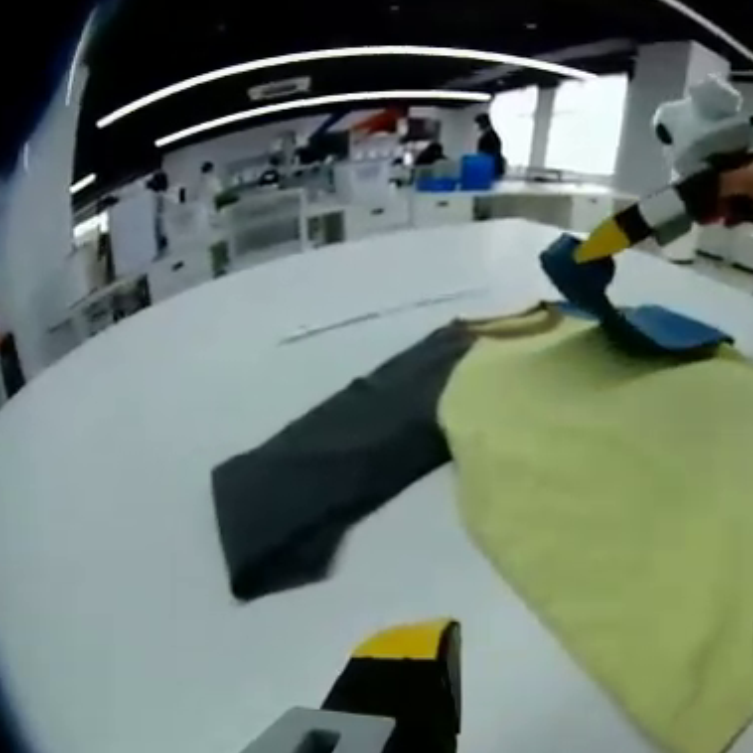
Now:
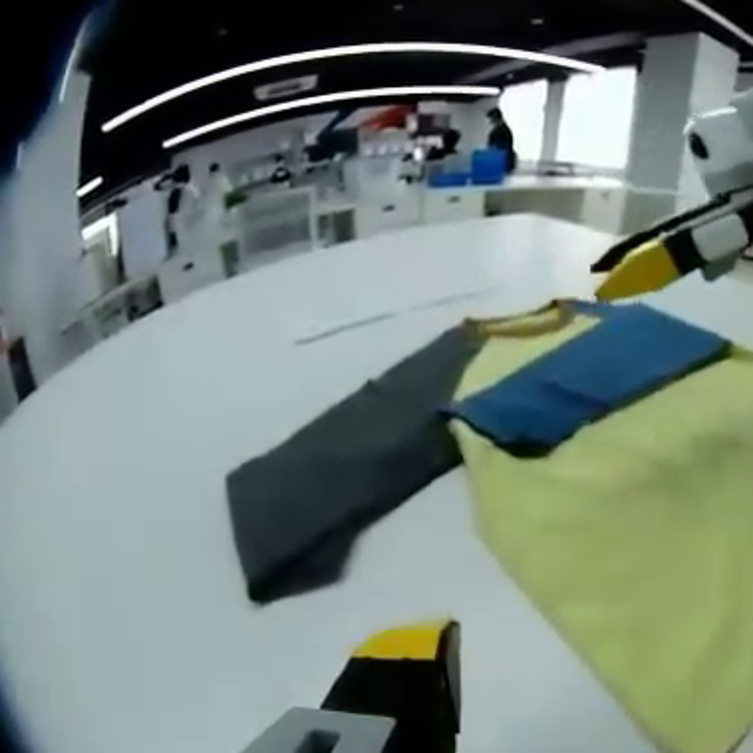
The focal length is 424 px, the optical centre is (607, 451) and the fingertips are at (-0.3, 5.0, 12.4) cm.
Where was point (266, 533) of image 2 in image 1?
[251, 528]
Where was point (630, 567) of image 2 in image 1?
[619, 564]
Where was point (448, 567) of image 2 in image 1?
[436, 563]
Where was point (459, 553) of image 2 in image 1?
[448, 549]
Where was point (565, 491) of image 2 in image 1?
[553, 488]
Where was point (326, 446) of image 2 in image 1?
[314, 441]
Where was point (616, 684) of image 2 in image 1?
[610, 682]
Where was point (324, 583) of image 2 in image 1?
[310, 579]
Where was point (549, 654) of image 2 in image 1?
[541, 651]
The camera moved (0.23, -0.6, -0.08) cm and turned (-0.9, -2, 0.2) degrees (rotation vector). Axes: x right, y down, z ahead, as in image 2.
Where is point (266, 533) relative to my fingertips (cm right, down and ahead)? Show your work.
Same point in image 1: (251, 528)
Lens distortion: too large to triangulate
Estimated depth: about 19.8 cm
Right of the camera: about -21.4 cm
Down from the camera: about 5.2 cm
Offset = (right, down, depth) - fingertips = (-21.4, 5.2, 19.8) - (-0.3, 5.0, 12.4) = (-21.1, 0.2, 7.4) cm
Would the fingertips close on that exact spot? no
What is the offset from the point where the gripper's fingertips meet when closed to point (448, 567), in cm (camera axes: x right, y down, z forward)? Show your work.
Same point in image 1: (436, 563)
Lens distortion: noticeable, but triangulation still works here
Corrected for the turn = (436, 563) rotated by (0.9, 2, -0.2) degrees = (454, 555)
Parallax in y = 555 - 567 = -12 px
Pixels from centre = 555 - 451 = 104 px
Depth = (focal length * move down - pixels from centre * move ahead) / parallax = (424 * (-0.6) - 104 * (-0.08)) / (-12) = (-254.4 - (-8.32)) / (-12) = -246.08 / (-12) = 20.5 cm
Right of the camera: about -8.3 cm
Down from the camera: about 6.1 cm
Offset = (right, down, depth) - fingertips = (-8.3, 6.1, 20.5) - (-0.3, 5.0, 12.4) = (-8.0, 1.1, 8.1) cm
Would the fingertips close on that exact spot? no
